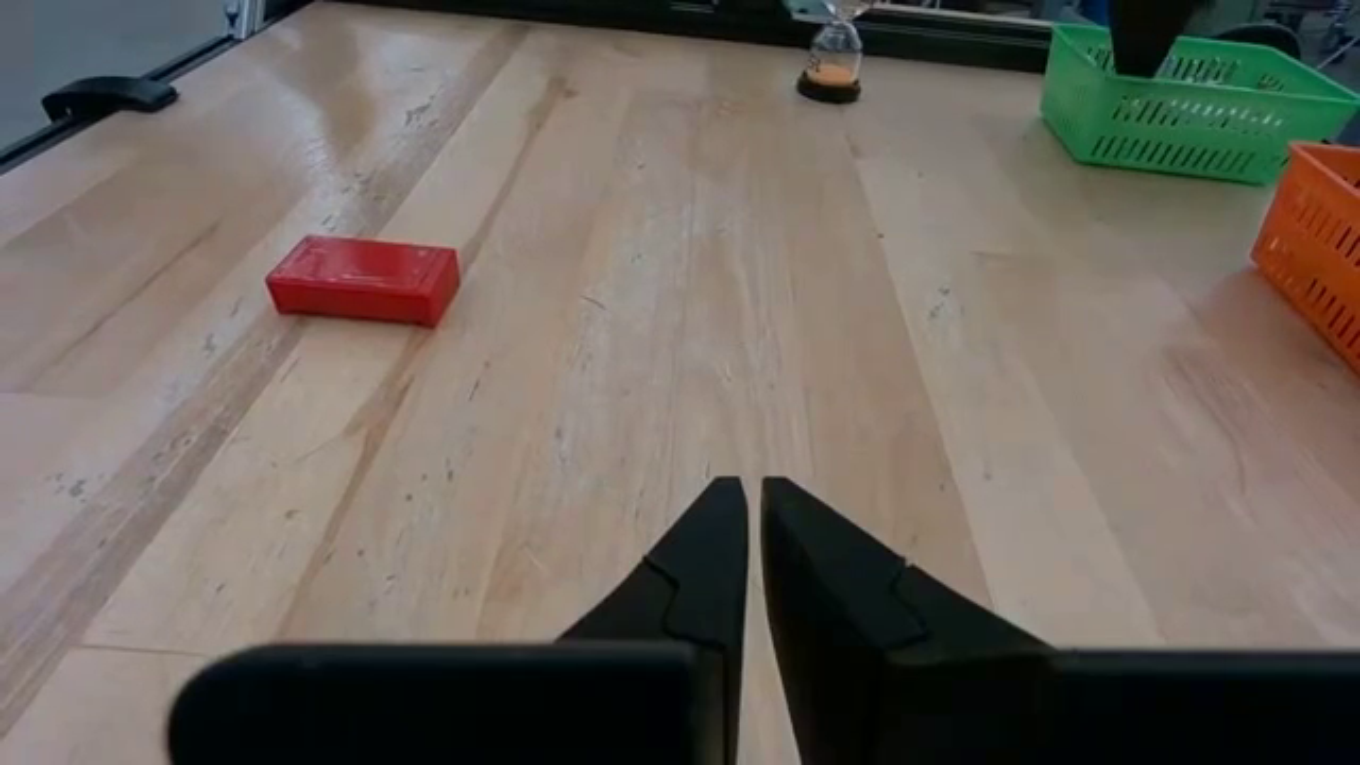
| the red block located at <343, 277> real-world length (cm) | 6.6 |
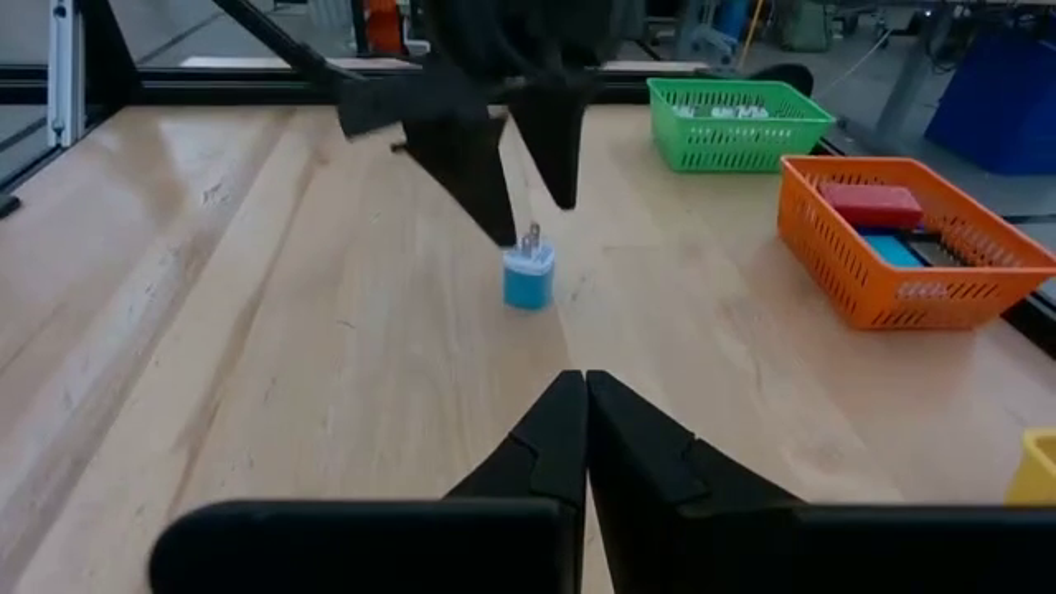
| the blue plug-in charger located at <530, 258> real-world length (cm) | 4.8 |
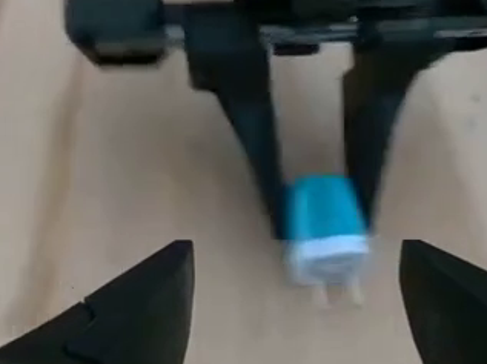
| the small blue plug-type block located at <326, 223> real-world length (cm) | 4.3 |
